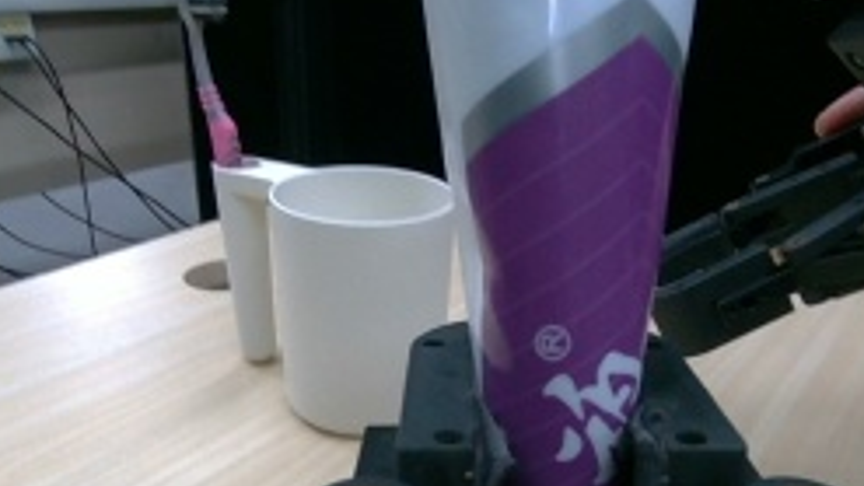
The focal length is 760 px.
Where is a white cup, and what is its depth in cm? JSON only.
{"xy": [355, 270], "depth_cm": 28.2}
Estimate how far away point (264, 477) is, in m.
0.296
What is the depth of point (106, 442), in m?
0.311
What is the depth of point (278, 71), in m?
1.385
